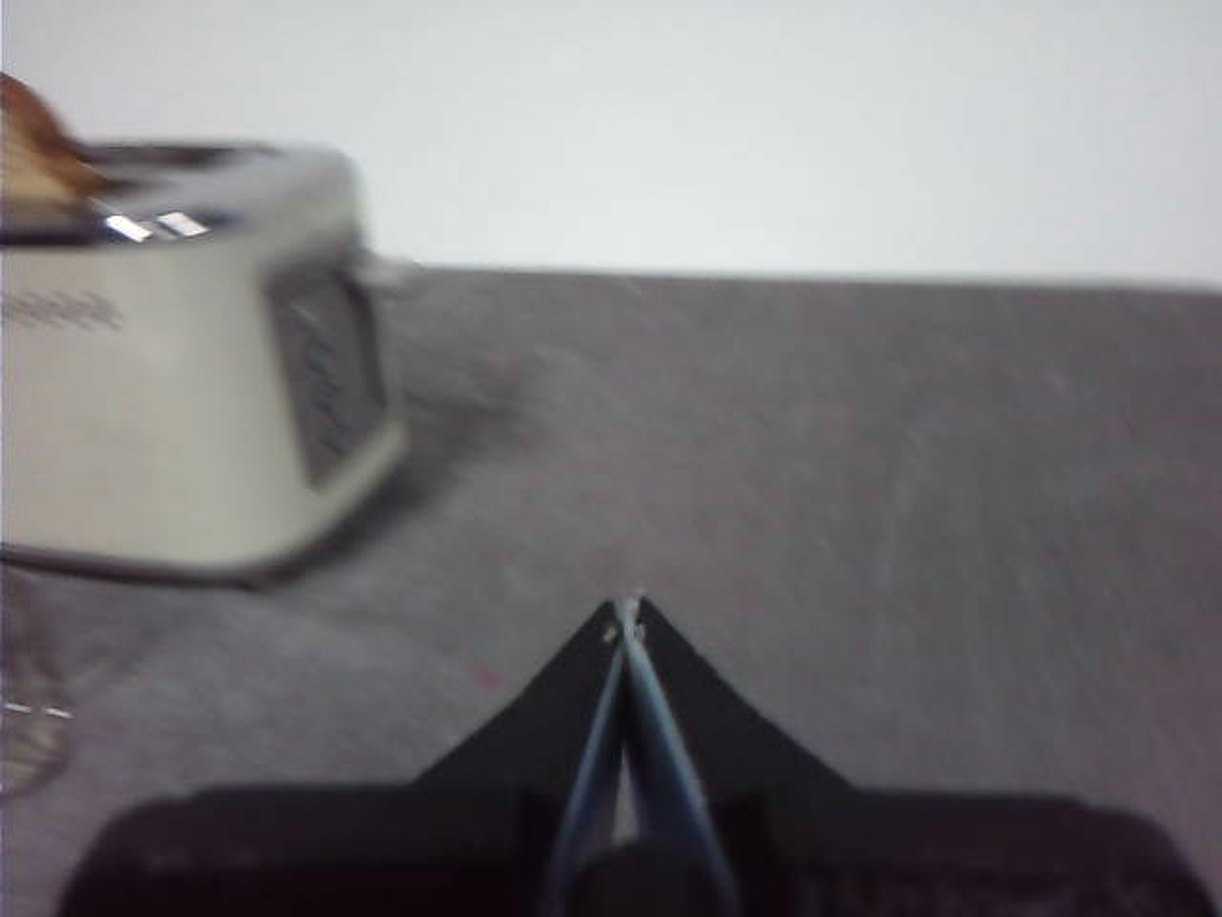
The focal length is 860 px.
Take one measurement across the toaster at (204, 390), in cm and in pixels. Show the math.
Actual size ~ 19.9 cm
Edges: (204, 146), (204, 575)
Size in the image = 575 - 146 = 429 px
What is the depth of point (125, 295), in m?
0.325
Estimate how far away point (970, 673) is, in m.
0.347
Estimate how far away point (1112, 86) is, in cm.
64.4
